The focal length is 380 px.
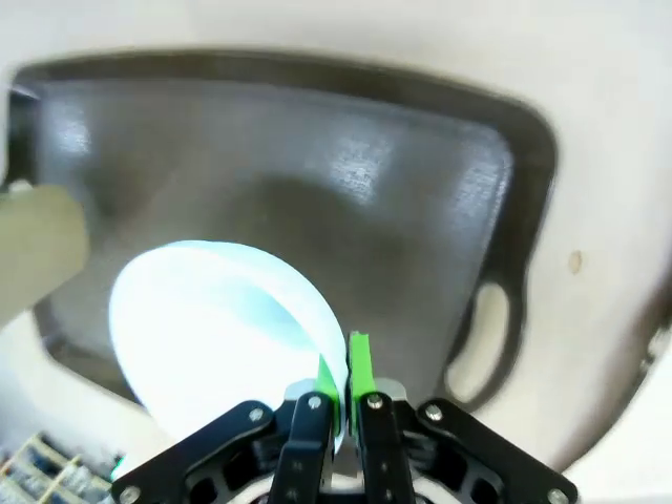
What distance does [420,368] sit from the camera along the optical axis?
0.250 metres

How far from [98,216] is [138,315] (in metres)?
0.142

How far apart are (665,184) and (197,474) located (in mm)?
275

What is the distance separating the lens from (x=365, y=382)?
0.387 ft

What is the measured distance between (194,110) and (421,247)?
0.520ft

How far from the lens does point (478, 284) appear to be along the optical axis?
0.719ft

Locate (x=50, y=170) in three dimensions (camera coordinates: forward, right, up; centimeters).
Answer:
(24.4, -23.9, 7.3)

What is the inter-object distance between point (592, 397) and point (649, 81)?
0.230m

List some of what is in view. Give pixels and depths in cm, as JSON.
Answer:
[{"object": "tray", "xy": [420, 188], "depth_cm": 20.4}, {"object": "bowl", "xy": [210, 327], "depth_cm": 17.0}]

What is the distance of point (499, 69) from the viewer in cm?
17.3

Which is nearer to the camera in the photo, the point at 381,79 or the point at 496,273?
the point at 381,79

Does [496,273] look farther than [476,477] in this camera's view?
Yes

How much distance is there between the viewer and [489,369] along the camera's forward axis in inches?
9.57

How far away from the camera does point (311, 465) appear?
0.080 meters

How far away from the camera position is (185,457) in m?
0.081

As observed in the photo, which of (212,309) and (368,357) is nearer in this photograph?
(368,357)

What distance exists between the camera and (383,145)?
0.198m

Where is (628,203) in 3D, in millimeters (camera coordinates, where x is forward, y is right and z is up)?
(185, 175, 34)
